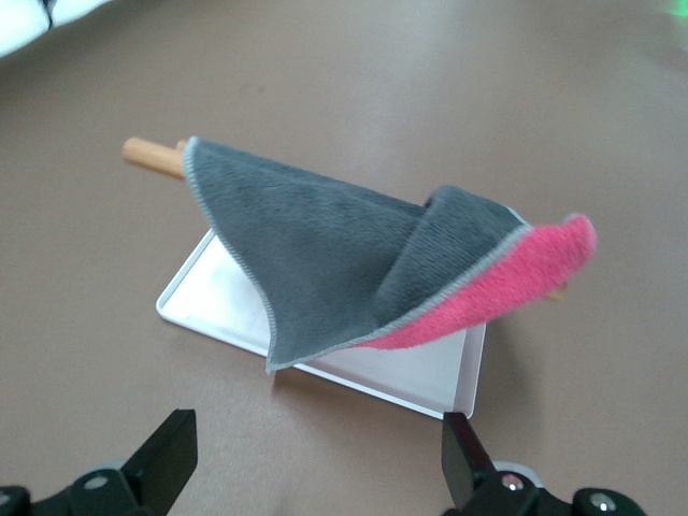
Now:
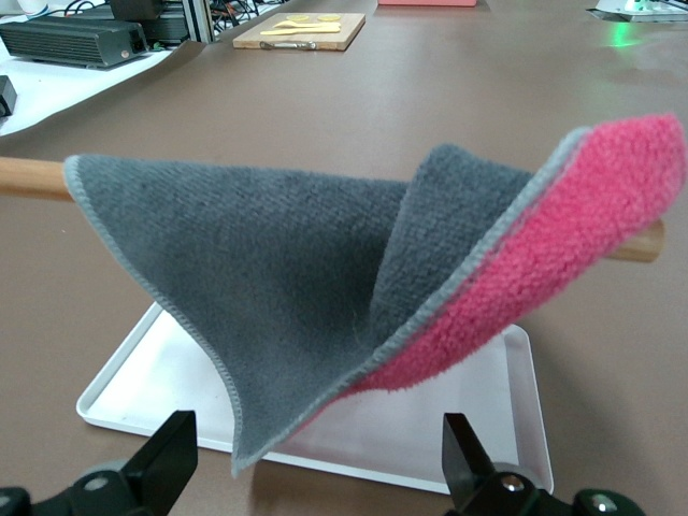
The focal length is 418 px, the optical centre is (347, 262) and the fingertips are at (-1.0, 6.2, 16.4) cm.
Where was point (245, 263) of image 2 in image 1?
[300, 250]
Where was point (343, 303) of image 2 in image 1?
[359, 282]
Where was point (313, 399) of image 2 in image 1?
[328, 338]
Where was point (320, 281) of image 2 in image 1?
[347, 269]
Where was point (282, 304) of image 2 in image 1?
[318, 276]
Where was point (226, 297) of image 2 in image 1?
[281, 263]
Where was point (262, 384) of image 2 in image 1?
[293, 318]
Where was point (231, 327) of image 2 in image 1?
[279, 280]
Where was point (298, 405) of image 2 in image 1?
[316, 337]
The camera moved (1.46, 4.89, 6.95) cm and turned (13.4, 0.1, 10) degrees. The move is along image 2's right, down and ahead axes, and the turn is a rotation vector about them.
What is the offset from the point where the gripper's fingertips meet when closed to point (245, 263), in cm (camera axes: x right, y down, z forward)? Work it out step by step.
In image 1: (300, 250)
Lens distortion: small
With the camera's turn undone = (300, 250) rotated by (-13.4, -0.1, -10) degrees = (305, 357)
Shift in y = 357 − 263 = 94 px
Pixels from centre = 357 − 262 = 95 px
Depth = (focal length × move down − pixels from centre × move ahead) / shift = (418 × 4.89 − 95 × 6.95) / 94 = (2044.02 − 660.25) / 94 = 1383.77 / 94 = 14.7 cm
Right of the camera = (x − centre x) × depth / focal length = (245 − 347) × 14.7 / 418 = -3.6 cm
Down from the camera = (y − centre y) × depth / focal length = (263 − 262) × 14.7 / 418 = 0.0 cm
From the fingertips = (right, down, depth) − fingertips = (-3.6, 0.0, 14.7) − (-1.0, 6.2, 16.4) = (-2.6, -6.2, -1.7) cm
Would the fingertips close on that exact spot? no
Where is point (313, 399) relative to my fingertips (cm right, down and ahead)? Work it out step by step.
In image 1: (328, 338)
Lens distortion: small
With the camera's turn undone = (328, 338) rotated by (-13.4, -0.1, -10) degrees = (349, 447)
Shift in y = 447 − 399 = 48 px
Pixels from centre = 447 − 262 = 185 px
Depth = (focal length × move down − pixels from centre × move ahead) / shift = (418 × 4.89 − 185 × 6.95) / 48 = (2044.02 − 1285.75) / 48 = 758.27 / 48 = 15.8 cm
Right of the camera = (x − centre x) × depth / focal length = (313 − 347) × 15.8 / 418 = -1.3 cm
Down from the camera = (y − centre y) × depth / focal length = (399 − 262) × 15.8 / 418 = 5.2 cm
From the fingertips = (right, down, depth) − fingertips = (-1.3, 5.2, 15.8) − (-1.0, 6.2, 16.4) = (-0.3, -1.0, -0.6) cm
Would the fingertips close on that exact spot? maybe
